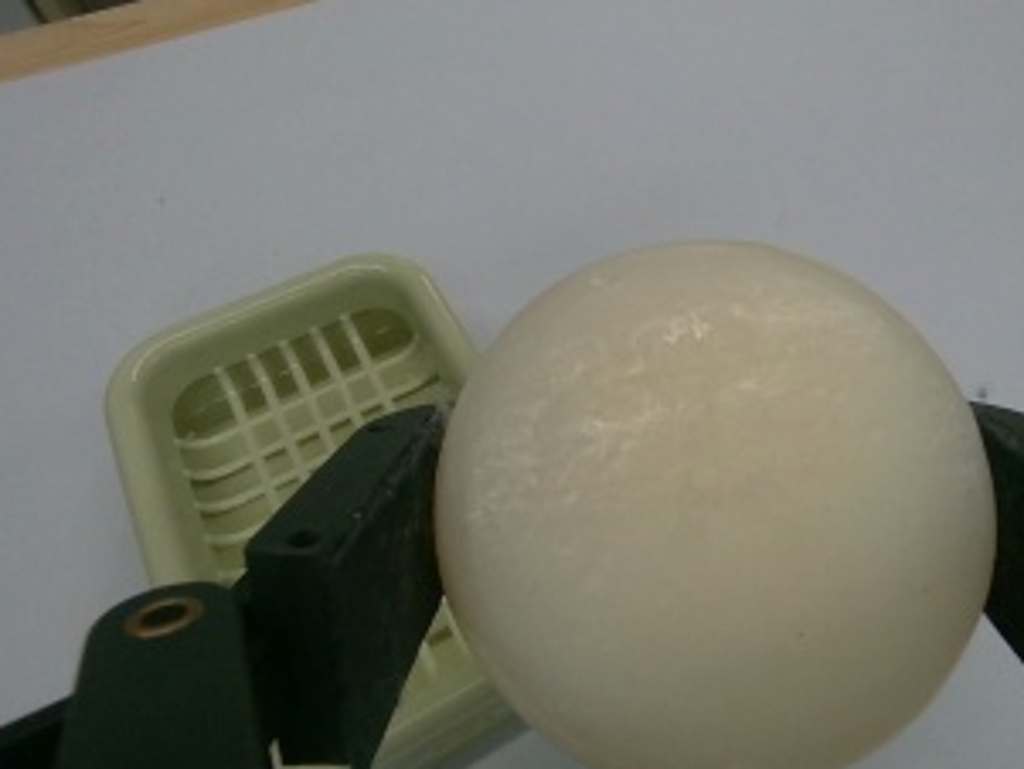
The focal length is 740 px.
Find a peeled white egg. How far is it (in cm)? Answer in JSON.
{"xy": [716, 488], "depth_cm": 7.6}
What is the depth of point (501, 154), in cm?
26.9
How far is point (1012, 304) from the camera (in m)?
0.242
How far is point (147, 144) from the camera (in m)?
0.266
